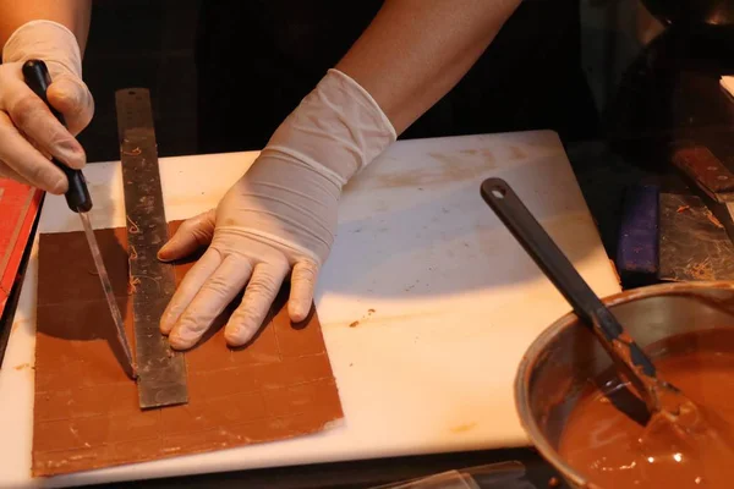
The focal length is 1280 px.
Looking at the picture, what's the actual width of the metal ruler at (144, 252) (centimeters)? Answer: Best guess: 3.1 centimeters.
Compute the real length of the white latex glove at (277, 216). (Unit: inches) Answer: That's around 9.6 inches.
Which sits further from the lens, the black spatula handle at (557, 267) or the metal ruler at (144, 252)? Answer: The metal ruler is the farther one.
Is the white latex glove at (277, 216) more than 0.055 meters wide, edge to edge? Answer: yes
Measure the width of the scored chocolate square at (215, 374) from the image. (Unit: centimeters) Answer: Approximately 21.3 centimeters.
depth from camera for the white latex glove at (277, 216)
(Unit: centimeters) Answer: Approximately 98.2 centimeters.
